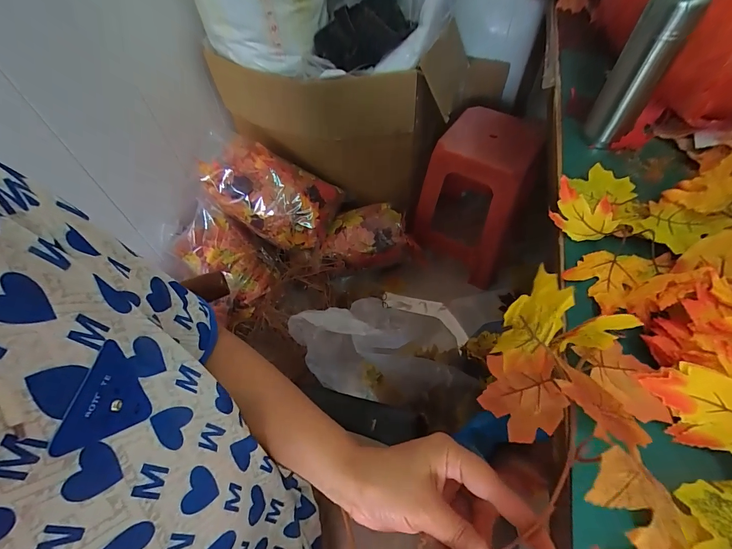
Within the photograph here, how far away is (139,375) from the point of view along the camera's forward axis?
0.21 metres

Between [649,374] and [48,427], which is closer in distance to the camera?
[48,427]

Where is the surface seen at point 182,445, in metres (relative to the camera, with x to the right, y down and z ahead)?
(-0.121, 0.113, 0.224)

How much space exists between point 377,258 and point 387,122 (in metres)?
0.43

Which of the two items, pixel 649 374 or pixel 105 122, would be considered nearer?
pixel 649 374

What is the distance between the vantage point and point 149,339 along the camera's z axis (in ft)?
0.73

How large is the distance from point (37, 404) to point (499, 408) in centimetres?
34.7

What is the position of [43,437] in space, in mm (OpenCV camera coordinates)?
(-154, 78, 162)

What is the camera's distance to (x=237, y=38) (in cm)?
92.1

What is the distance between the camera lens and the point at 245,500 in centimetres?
26.2

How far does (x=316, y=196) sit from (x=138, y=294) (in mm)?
906

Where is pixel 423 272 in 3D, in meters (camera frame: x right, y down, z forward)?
(0.224, -0.007, 1.317)

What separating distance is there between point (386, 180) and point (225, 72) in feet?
1.97

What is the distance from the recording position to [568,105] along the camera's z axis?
1.925 ft

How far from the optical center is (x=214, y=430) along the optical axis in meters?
0.25

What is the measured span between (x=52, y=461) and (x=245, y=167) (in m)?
0.99

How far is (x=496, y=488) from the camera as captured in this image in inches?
9.03

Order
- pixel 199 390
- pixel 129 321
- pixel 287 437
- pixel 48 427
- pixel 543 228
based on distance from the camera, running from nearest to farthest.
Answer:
pixel 48 427 < pixel 129 321 < pixel 199 390 < pixel 287 437 < pixel 543 228

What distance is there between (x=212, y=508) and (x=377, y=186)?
3.613ft

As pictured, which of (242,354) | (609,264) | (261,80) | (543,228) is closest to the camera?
(242,354)

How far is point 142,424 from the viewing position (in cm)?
20.4

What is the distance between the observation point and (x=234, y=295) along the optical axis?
1064 mm

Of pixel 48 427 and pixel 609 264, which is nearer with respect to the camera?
pixel 48 427
